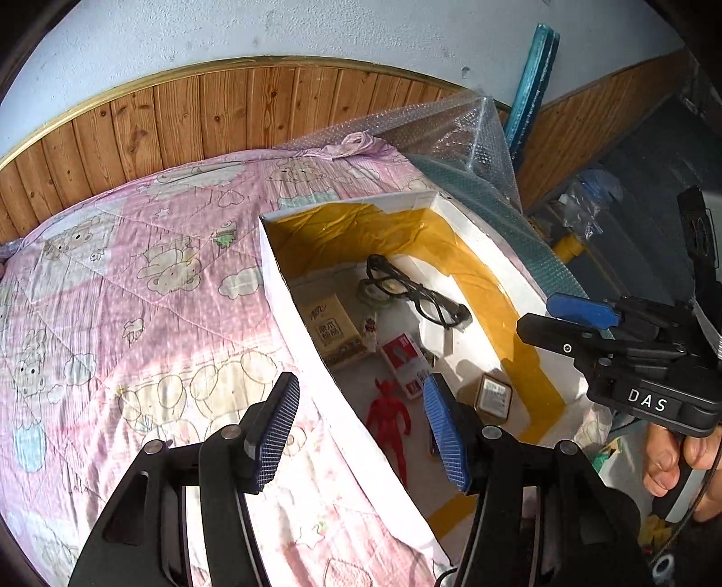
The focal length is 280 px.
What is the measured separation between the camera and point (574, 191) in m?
1.10

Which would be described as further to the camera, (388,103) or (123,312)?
(388,103)

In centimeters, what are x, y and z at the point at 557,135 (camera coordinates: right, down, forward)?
(83.7, -73.0, 79.2)

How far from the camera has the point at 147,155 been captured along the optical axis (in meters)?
0.36

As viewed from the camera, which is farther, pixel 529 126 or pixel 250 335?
pixel 529 126

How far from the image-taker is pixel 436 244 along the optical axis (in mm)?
354

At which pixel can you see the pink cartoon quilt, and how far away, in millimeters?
[136,294], 279 millimeters

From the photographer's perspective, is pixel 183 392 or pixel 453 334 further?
pixel 453 334

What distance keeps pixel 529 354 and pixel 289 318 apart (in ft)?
0.84

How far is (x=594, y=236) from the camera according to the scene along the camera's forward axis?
1058mm

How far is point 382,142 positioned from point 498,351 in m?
0.49

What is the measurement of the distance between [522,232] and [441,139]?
33.7 centimetres

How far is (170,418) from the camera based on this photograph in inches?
8.52

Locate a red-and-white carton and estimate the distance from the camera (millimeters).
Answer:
[404, 361], 288 millimeters

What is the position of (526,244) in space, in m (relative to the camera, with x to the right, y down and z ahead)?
(0.368, -0.137, 0.532)

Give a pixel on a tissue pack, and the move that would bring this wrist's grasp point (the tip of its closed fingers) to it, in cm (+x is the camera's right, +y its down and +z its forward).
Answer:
(332, 330), offset (-2.9, -1.1, 14.9)

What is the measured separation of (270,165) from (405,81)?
0.37m

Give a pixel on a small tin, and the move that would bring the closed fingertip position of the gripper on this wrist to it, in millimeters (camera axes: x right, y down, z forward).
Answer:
(494, 398), offset (136, 58, 119)

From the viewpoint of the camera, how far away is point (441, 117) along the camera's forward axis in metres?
0.57

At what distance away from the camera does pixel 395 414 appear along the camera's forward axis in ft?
0.86

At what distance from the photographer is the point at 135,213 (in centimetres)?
35.4
